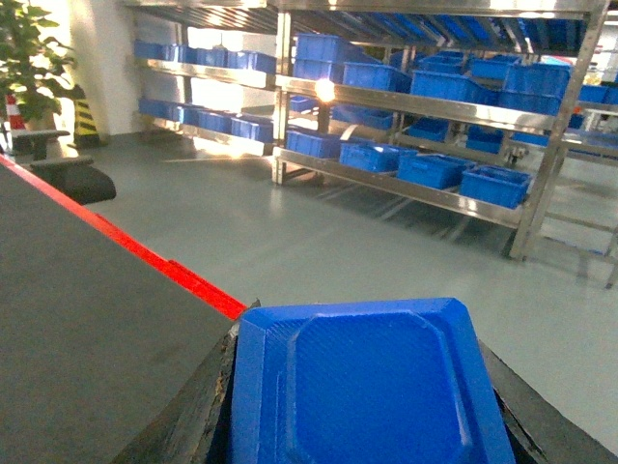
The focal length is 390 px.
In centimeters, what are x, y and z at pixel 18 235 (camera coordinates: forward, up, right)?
(70.8, 1.1, -54.5)

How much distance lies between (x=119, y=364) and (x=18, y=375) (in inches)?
3.88

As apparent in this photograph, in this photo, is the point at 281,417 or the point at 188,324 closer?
the point at 281,417

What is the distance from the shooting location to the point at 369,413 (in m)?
0.065

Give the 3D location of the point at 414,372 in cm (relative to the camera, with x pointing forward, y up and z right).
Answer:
(6.8, -2.3, 1.7)

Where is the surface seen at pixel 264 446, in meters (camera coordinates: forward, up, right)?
(0.062, -0.033, -0.009)

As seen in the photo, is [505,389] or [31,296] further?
[31,296]

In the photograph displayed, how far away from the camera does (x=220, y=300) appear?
0.578m

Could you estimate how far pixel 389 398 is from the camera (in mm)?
66

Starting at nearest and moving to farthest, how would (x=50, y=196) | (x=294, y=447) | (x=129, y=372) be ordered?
(x=294, y=447)
(x=129, y=372)
(x=50, y=196)

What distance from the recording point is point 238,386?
0.069 m

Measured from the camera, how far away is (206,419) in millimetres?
64

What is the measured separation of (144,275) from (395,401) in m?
0.625

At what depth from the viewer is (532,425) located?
0.209ft

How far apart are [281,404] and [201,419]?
0.53 inches

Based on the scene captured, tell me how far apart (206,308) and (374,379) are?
0.517 metres

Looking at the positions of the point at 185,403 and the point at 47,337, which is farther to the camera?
the point at 47,337

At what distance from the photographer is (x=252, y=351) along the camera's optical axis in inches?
2.82

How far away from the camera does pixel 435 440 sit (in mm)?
62

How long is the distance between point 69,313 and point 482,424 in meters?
0.588

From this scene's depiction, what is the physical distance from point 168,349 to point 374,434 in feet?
1.526

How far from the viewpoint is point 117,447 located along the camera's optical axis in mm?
357

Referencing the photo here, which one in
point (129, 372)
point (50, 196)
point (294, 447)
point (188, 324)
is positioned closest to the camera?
point (294, 447)
